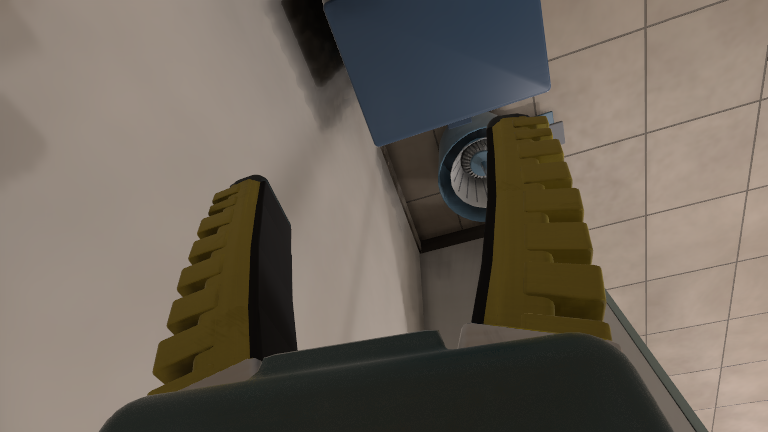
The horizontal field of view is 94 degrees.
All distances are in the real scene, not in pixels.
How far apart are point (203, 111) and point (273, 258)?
0.267 metres

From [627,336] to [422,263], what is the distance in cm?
65.1

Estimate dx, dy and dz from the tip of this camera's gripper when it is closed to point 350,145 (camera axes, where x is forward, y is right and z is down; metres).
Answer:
(0.671, -0.073, -0.145)

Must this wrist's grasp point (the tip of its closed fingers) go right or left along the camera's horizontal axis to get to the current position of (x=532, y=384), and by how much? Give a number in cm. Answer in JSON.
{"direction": "right", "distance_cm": 1.9}

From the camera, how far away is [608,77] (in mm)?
1120

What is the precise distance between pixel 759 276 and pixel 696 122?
0.799 meters

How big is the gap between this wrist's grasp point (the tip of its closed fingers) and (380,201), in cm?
81.9

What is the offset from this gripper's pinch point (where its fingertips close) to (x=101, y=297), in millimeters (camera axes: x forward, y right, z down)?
(53, -149, 56)

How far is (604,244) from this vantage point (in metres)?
1.422

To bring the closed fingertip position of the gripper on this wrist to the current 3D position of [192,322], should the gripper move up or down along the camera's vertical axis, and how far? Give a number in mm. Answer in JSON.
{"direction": "down", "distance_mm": 38}

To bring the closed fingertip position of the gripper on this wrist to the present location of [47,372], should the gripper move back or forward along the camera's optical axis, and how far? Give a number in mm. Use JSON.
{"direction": "forward", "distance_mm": 21}

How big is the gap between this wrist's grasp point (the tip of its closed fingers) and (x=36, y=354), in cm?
16.9

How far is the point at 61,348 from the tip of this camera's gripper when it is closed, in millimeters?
169

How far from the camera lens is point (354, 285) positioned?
22.92 inches

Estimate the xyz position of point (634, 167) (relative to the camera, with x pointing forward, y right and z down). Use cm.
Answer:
(126.1, 87.2, -16.9)

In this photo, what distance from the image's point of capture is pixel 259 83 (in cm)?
44.9

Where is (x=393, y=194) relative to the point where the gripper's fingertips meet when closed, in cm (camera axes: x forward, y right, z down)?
(105.0, 3.3, -5.8)

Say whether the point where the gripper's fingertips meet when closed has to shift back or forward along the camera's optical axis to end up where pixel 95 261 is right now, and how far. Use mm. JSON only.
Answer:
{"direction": "forward", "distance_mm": 55}

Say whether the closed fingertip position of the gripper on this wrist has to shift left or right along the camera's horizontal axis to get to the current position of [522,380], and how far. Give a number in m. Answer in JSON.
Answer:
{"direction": "right", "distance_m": 0.018}

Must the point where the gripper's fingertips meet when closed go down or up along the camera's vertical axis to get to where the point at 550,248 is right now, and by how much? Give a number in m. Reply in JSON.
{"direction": "down", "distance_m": 0.019}
